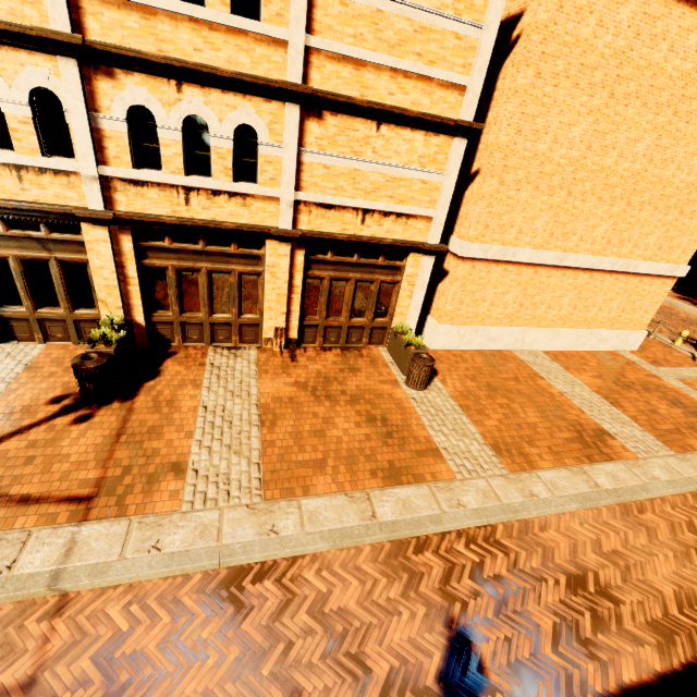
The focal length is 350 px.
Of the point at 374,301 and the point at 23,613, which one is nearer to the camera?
the point at 23,613

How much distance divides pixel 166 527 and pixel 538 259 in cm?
1154

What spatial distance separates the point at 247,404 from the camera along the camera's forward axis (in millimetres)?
7848

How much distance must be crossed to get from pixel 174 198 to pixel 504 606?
9.68 metres

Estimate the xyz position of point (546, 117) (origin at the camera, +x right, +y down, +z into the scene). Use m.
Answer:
(4.92, -5.76, 8.68)

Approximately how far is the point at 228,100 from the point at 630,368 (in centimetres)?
1494

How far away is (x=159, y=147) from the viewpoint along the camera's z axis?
23.8 feet

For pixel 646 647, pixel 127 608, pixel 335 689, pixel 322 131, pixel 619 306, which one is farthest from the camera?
pixel 619 306

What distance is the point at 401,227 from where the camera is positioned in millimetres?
9203

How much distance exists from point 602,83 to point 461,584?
38.0ft

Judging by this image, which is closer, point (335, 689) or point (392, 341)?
point (335, 689)

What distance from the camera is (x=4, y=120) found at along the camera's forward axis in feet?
21.3

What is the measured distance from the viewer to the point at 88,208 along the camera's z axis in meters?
7.23

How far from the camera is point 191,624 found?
14.4 ft

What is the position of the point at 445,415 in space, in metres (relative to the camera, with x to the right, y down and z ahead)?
(2.40, 1.65, 8.59)

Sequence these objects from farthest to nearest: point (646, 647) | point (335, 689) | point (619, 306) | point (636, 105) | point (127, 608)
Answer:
point (619, 306) → point (636, 105) → point (646, 647) → point (127, 608) → point (335, 689)

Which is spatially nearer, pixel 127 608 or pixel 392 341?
pixel 127 608

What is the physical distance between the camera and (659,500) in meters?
7.42

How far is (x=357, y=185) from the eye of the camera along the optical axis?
331 inches

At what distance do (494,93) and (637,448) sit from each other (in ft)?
31.3

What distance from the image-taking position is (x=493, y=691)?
428cm

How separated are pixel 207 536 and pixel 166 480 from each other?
1348 millimetres

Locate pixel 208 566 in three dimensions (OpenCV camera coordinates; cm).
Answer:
(-198, 308, 492)
